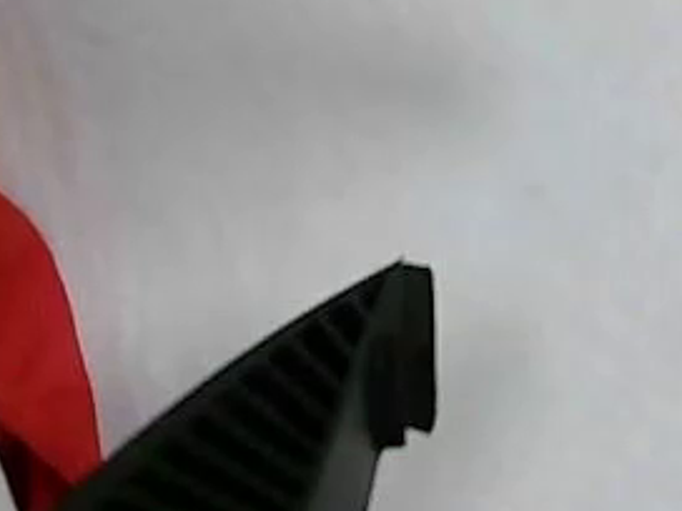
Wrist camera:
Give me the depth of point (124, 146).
17.3 cm
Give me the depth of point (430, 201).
16.8 cm
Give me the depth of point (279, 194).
17.2 cm
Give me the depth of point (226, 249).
17.6 cm
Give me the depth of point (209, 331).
18.1 cm
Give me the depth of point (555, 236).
16.7 cm
